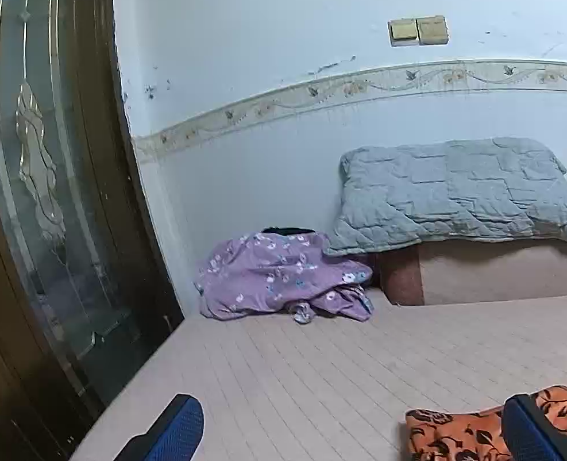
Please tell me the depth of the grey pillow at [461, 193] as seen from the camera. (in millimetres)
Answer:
Roughly 700 mm from the viewpoint.
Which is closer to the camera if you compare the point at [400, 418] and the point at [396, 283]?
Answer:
That would be the point at [400, 418].
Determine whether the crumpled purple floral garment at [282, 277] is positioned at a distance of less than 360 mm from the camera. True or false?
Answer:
false
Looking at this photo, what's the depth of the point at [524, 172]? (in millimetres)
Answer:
691 mm, roughly.
